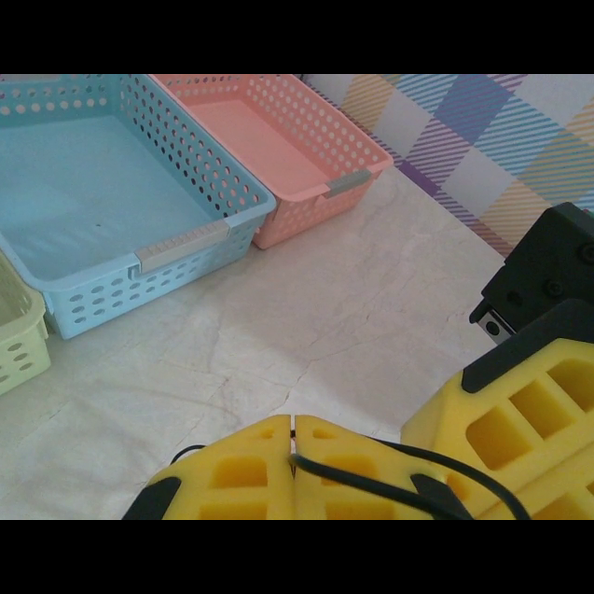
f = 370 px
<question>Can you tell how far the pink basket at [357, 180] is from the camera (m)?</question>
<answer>0.410 m</answer>
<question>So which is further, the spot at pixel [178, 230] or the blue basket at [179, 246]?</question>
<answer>The spot at pixel [178, 230]</answer>
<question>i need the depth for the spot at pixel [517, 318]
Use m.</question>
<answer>0.127 m</answer>
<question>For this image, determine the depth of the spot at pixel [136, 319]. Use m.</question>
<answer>0.314 m</answer>
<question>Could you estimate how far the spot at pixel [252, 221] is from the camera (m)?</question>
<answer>0.328 m</answer>
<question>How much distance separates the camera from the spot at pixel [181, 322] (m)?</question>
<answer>0.326 m</answer>
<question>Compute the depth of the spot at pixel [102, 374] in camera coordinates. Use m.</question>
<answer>0.278 m</answer>
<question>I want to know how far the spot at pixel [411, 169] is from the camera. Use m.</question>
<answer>0.696 m</answer>
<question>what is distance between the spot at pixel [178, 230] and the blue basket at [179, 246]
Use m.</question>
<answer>0.127 m</answer>
